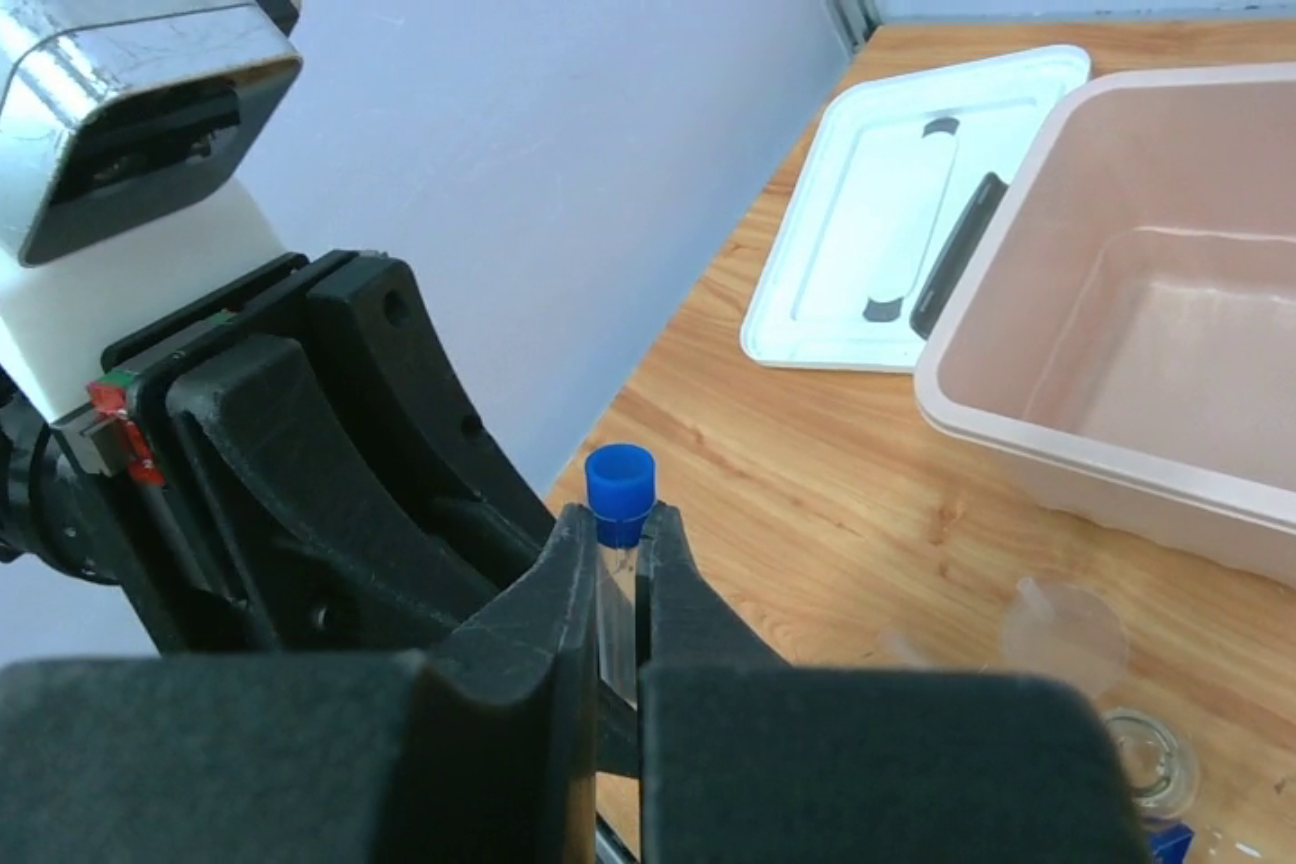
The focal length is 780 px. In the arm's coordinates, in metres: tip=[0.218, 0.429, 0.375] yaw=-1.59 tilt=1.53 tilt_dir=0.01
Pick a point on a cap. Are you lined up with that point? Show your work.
Cap: pixel (621, 481)
Going straight down, the gripper lands at: (627, 528)
Gap right in the picture ≈ 0.009 m
Gap up in the picture ≈ -0.001 m
Picture right, in the arm's axes = (cos(yaw), sin(yaw)) = (cos(-1.59), sin(-1.59)) = (-0.019, -1.000)
Picture up, in the arm's axes = (-sin(yaw), cos(yaw)) = (1.000, -0.019)
Move = gap right × picture right + gap up × picture up = 0.009 × (-0.019, -1.000) + (-0.001) × (1.000, -0.019) = (-0.001, -0.009) m
Goal = tip + move = (0.218, 0.429) + (-0.001, -0.009) = (0.217, 0.420) m
Length of the move = √((-0.001)² + (-0.009)²) = 0.009 m
Lined up (within 0.02 m)? 0.009 < 0.02, so yes
